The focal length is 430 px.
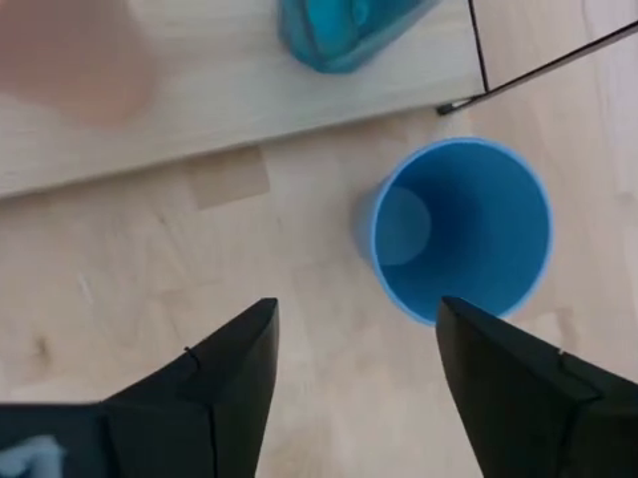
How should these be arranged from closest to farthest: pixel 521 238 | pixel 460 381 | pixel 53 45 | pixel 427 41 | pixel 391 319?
pixel 460 381 → pixel 53 45 → pixel 521 238 → pixel 427 41 → pixel 391 319

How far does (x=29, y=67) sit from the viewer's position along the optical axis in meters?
0.122

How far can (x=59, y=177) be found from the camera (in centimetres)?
21.6

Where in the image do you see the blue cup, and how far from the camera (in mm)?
(460, 231), 248 mm

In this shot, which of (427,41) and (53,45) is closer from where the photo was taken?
(53,45)

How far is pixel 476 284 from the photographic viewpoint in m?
0.212

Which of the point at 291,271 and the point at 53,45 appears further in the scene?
the point at 291,271

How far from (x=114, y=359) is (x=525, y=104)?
0.318 meters

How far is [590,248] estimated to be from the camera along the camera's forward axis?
0.305m

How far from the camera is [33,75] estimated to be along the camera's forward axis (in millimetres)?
128

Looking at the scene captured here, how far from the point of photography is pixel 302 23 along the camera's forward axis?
186 millimetres

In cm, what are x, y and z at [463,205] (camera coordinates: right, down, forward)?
(8.0, -1.9, 24.0)

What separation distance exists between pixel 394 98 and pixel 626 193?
0.196 m

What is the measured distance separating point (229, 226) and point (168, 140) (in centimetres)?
6.9

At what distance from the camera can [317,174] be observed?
27.7cm

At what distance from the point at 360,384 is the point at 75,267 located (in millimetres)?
198

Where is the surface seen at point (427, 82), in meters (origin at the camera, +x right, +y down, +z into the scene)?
(0.060, -0.086, 0.237)

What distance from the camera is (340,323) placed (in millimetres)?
286
